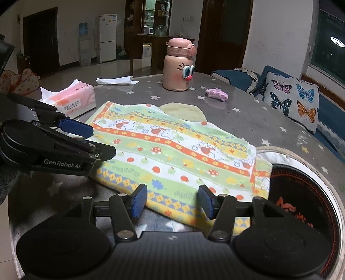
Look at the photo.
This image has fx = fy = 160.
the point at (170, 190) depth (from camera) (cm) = 17
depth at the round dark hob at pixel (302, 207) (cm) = 18
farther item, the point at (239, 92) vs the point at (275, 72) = point at (275, 72)
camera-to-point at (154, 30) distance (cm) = 242
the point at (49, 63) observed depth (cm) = 299
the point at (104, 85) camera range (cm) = 45
